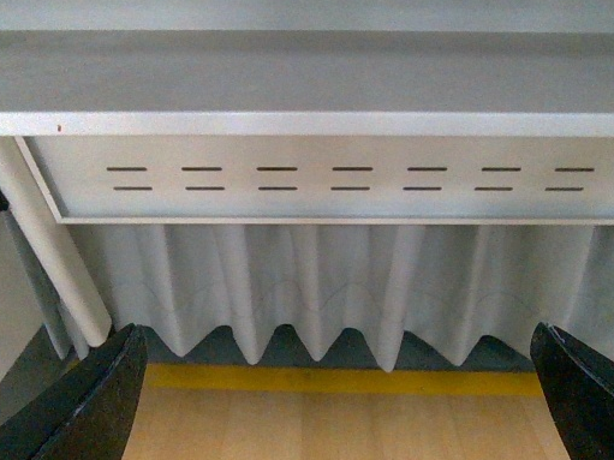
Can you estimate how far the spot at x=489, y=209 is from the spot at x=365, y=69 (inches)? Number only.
9.9
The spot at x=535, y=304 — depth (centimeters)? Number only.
71.4
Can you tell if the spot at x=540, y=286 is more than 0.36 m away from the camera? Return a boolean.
True
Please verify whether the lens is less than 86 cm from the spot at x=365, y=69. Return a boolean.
True
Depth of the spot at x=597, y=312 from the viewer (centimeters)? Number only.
73.1
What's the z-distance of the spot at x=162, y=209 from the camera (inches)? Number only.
22.8
